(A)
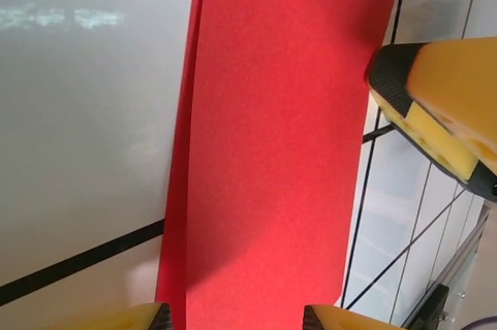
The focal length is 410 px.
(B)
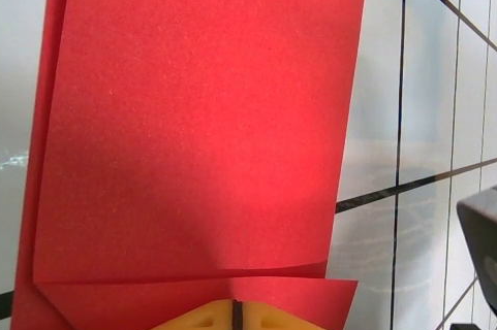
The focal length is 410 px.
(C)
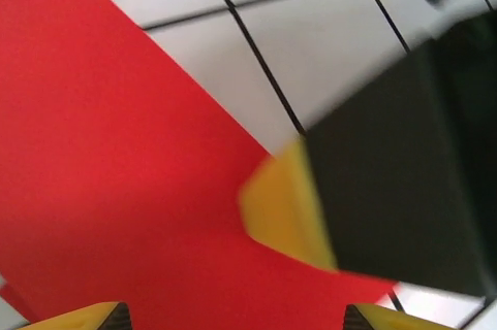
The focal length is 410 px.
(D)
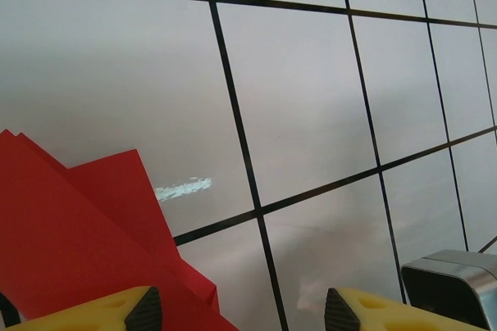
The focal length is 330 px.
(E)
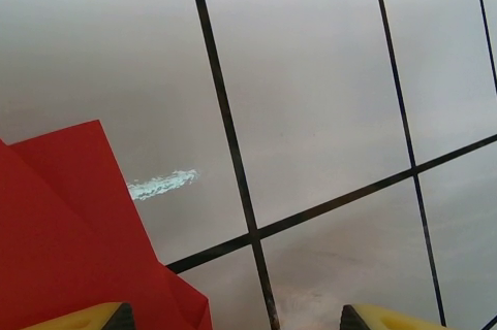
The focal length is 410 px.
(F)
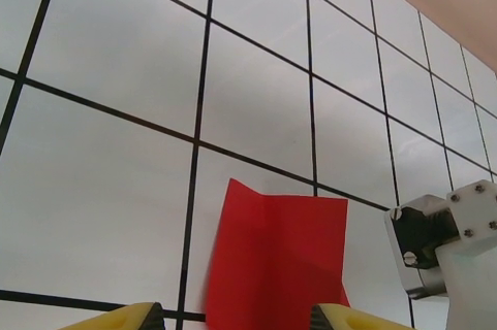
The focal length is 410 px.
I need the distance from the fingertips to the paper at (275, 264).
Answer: Approx. 158 millimeters.
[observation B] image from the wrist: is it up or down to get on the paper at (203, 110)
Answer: Up.
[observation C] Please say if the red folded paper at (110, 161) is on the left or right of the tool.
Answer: Left.
